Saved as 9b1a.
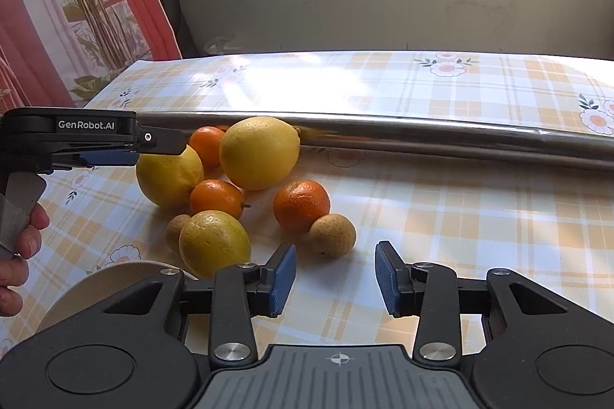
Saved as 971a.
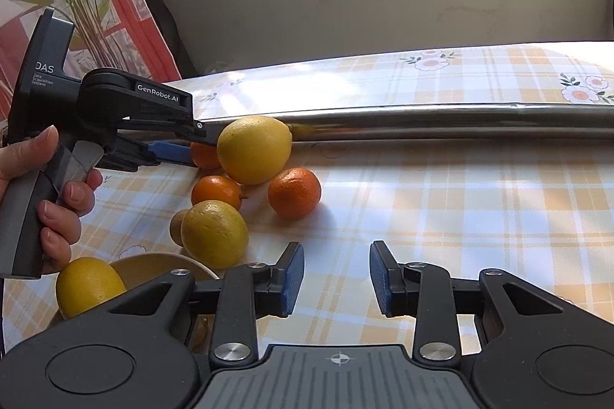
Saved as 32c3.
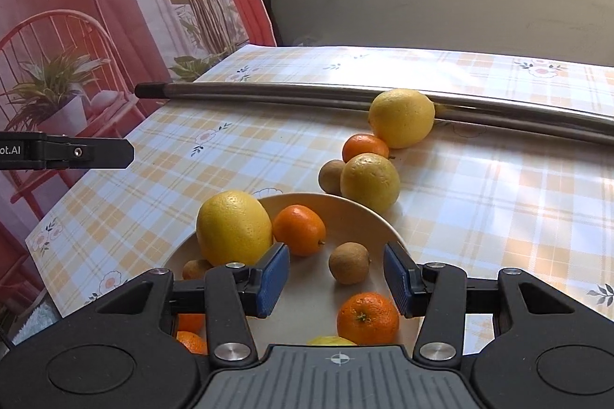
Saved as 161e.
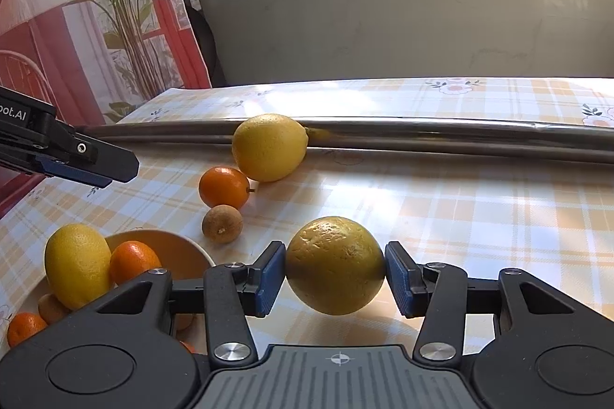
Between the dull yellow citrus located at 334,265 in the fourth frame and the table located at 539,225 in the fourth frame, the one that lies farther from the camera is the table.
